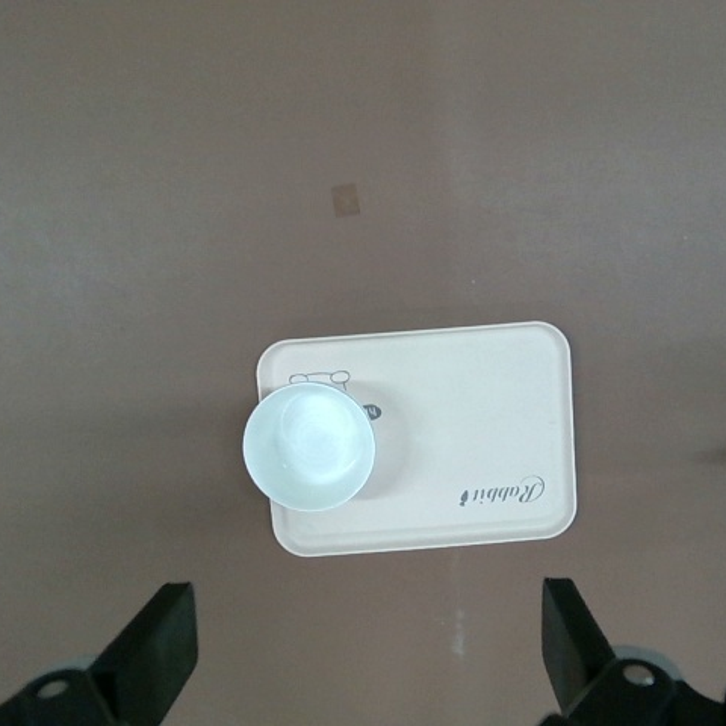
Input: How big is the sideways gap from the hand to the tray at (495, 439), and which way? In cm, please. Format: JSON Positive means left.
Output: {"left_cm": -9.6}
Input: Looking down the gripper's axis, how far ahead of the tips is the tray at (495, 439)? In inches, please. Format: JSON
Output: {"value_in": 16.5}
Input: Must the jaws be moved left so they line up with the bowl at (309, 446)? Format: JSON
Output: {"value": true}
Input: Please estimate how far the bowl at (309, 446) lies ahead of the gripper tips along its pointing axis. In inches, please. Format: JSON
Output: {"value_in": 15.9}
